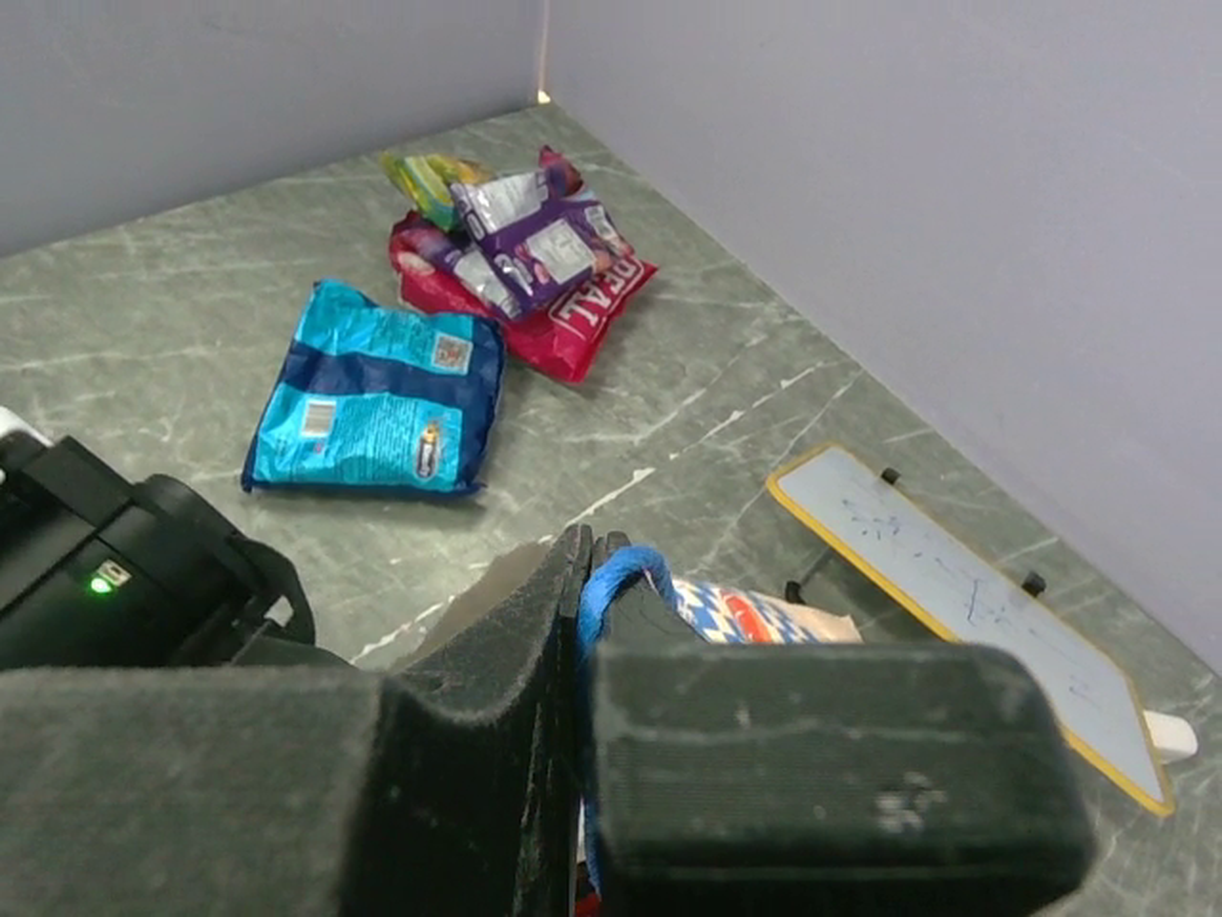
**Question:** Need depth of the small blue packet from the camera. Give it in m. Number only.
**Answer:** 0.580

**Question:** Determine the physical width of the small blue packet. Give it in m. Number only.
**Answer:** 0.164

